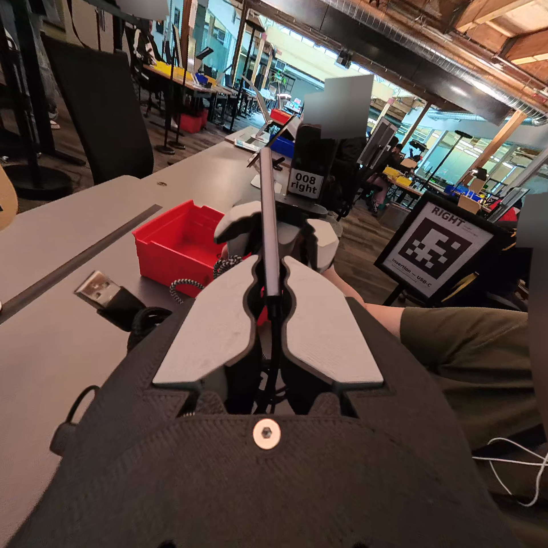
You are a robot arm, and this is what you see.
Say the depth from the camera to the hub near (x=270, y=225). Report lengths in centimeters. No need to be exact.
It's about 13 cm away.
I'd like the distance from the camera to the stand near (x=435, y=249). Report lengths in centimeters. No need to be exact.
Looks like 75 cm.
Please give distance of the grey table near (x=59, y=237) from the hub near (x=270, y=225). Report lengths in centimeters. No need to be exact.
They're about 54 cm apart.
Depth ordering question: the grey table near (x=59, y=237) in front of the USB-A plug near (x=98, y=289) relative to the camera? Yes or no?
no
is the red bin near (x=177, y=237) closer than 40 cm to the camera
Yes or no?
no
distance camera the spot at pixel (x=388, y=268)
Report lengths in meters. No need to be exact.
Close to 0.88 m.
